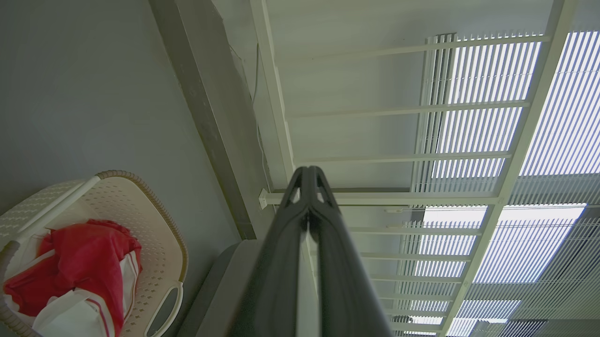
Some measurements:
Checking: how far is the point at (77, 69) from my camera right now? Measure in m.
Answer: Around 0.397 m.
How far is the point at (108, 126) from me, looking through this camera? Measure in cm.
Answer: That's 45.5 cm.
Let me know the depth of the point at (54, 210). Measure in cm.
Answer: Depth: 24.6 cm.
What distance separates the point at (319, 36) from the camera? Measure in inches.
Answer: About 31.1 in from the camera.
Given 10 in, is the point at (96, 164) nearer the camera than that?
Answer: No.
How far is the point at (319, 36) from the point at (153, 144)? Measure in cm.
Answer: My estimate is 62.8 cm.
